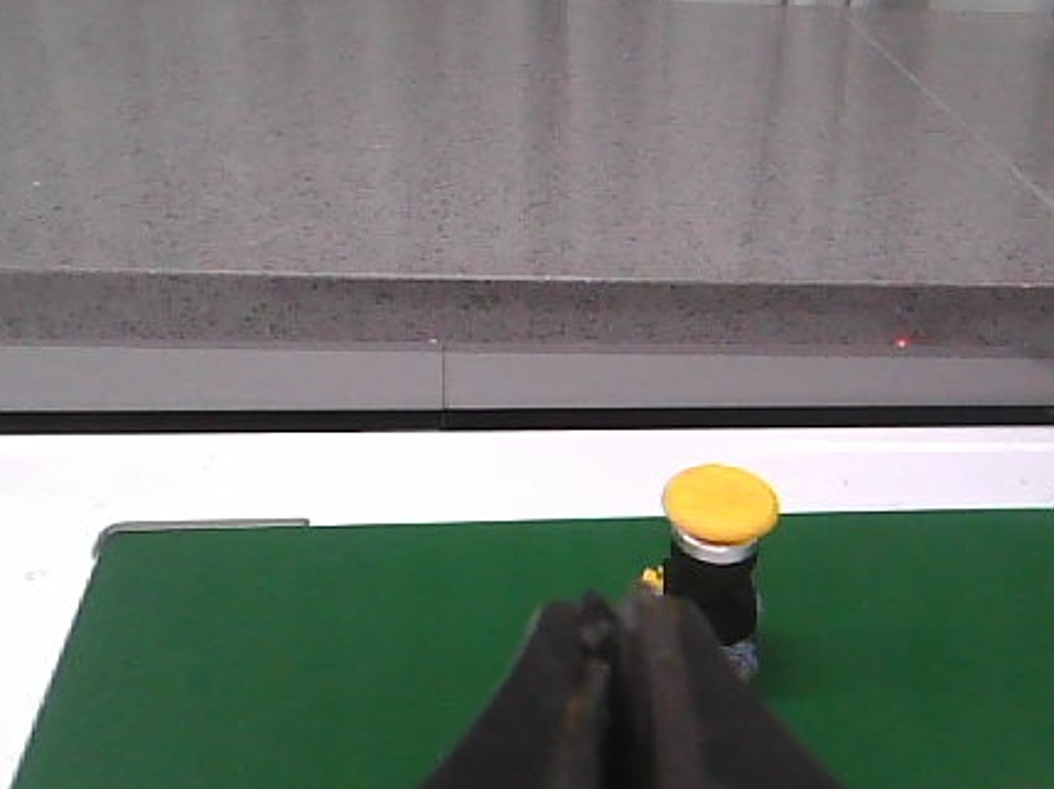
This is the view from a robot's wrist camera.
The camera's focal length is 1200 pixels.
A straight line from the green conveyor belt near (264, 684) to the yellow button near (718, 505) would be 6 inches long.
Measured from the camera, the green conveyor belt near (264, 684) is 16 inches away.
